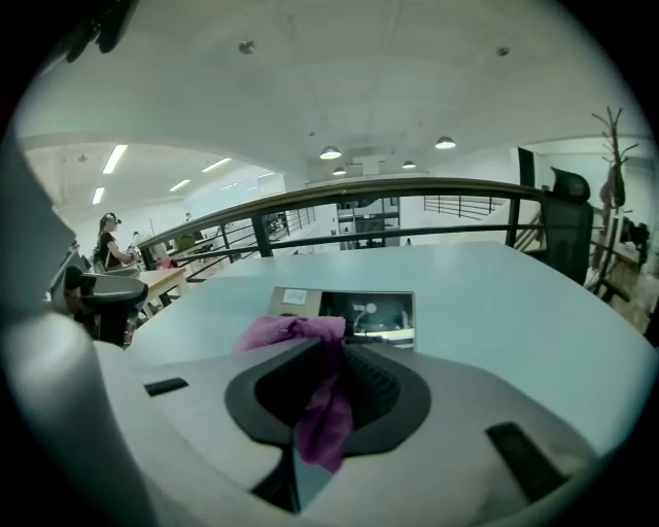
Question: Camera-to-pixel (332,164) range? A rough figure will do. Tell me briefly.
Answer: 5.3 m or so.

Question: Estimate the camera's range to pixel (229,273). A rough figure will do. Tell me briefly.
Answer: Depth: 0.6 m.

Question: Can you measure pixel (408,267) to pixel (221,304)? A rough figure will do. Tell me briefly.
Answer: That's roughly 0.5 m.

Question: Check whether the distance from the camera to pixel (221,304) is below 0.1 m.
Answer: no

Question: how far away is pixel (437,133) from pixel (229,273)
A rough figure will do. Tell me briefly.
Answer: It comes to 5.6 m.

